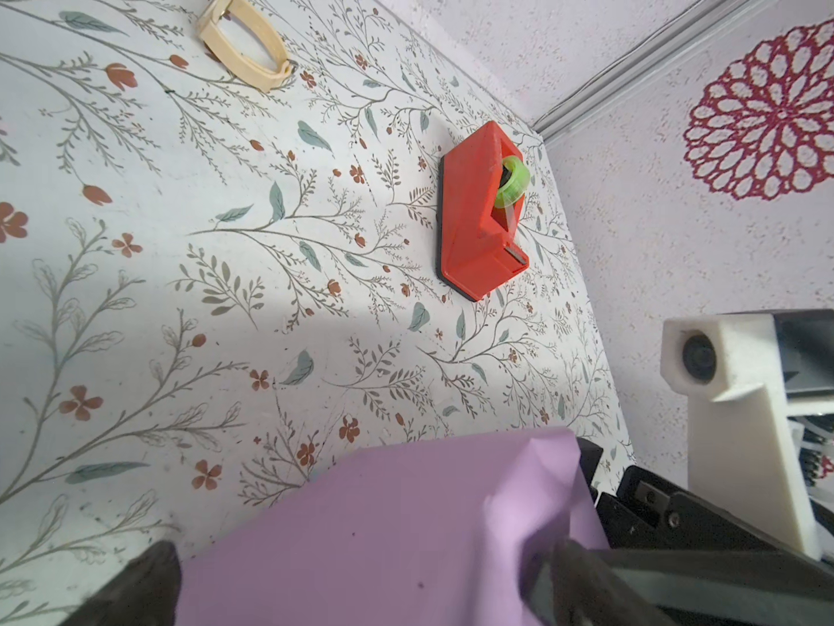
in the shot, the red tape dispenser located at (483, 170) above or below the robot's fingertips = above
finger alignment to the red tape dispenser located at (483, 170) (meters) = right: 0.11; up: 0.06
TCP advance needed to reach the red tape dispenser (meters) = 0.34
